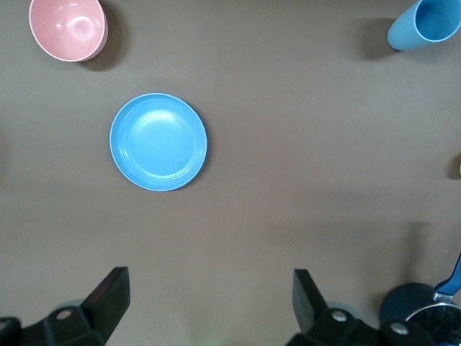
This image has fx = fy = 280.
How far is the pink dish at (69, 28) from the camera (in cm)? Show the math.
True size ≈ 13.8 cm
Opposite edges: (32, 30), (107, 30)
Apparent size = 107 - 32 = 75 px
Depth = focal length × true size / apparent size = 280 × 13.8 / 75 = 51.5 cm
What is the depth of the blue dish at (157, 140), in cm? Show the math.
True size ≈ 19.9 cm
Opposite edges: (109, 142), (207, 142)
Apparent size = 207 - 109 = 98 px
Depth = focal length × true size / apparent size = 280 × 19.9 / 98 = 56.9 cm
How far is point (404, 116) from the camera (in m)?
0.567
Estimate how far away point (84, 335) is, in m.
0.091
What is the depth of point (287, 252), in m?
0.627
